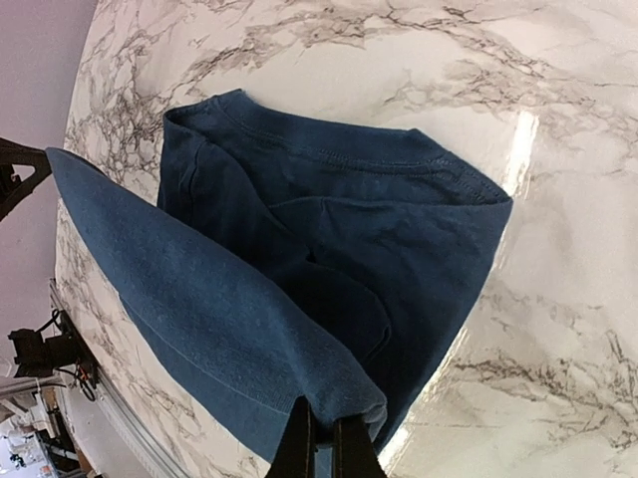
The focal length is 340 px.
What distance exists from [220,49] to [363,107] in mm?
158

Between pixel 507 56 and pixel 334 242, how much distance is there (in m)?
0.150

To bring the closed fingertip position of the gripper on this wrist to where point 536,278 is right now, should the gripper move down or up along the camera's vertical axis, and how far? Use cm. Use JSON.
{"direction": "up", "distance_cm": 3.1}

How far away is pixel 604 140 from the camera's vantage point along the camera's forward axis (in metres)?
0.121

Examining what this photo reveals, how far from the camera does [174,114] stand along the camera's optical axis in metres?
0.290

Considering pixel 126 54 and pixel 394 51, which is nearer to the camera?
pixel 394 51

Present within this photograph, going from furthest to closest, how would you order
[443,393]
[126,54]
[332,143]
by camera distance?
[126,54]
[332,143]
[443,393]

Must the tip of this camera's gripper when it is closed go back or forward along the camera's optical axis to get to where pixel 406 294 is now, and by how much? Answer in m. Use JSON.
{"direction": "forward", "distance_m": 0.093}

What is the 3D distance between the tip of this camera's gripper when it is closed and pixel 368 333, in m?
0.108

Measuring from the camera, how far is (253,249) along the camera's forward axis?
0.790 feet

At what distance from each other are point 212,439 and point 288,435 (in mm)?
302

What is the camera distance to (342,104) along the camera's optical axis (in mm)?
203

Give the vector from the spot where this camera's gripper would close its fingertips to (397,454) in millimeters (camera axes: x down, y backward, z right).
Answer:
(93, -99, 56)

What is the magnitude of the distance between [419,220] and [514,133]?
0.070 m

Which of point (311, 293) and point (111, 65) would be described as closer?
point (311, 293)

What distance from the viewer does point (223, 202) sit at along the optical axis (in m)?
0.256

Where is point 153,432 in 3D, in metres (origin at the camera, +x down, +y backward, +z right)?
(0.274, -0.392, -0.220)

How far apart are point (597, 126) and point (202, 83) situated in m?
0.298

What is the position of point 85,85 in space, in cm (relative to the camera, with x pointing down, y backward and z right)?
(-26.8, -47.7, -39.9)

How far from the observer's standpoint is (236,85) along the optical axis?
0.255m

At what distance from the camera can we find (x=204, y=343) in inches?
5.15

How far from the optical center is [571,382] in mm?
133

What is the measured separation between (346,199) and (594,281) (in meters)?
0.147

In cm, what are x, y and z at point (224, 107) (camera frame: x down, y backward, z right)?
(-10.5, -25.9, -7.0)

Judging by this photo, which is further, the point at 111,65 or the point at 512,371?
the point at 111,65

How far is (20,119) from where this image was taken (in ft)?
1.588

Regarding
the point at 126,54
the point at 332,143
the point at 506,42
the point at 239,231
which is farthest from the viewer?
the point at 126,54
